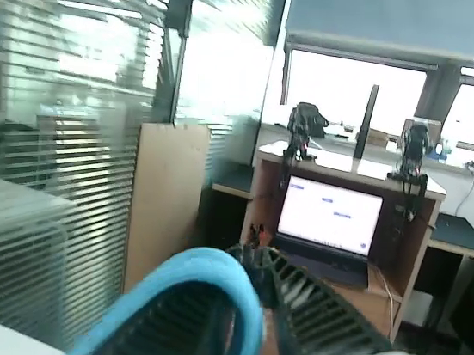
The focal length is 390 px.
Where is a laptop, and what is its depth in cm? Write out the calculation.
Position in the image: (329, 221)
Edges: (280, 220), (371, 242)
Size in pixels = sqrt((371 - 280)^2 + (242 - 220)^2) = 94 px
True size ≈ 31.9 cm
Depth = focal length * true size / size in pixels = 390 * 31.9 / 94 = 132.4 cm
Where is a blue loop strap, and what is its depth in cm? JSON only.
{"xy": [208, 266], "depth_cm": 11.0}
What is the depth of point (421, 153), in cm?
101.7
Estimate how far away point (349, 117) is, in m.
2.157
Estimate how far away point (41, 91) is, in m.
0.778
